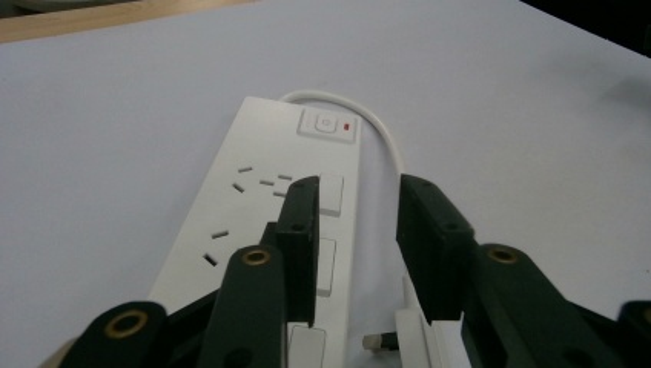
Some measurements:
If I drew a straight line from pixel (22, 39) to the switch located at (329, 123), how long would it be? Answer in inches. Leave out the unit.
12.7

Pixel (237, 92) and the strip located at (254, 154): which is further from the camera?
pixel (237, 92)

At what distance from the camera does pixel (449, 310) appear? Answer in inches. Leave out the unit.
3.1

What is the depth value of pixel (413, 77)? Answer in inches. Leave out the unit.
12.9

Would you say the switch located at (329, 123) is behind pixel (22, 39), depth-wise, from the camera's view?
no

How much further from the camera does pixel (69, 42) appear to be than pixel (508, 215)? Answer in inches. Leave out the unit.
2.8

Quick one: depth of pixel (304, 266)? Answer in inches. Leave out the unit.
3.1

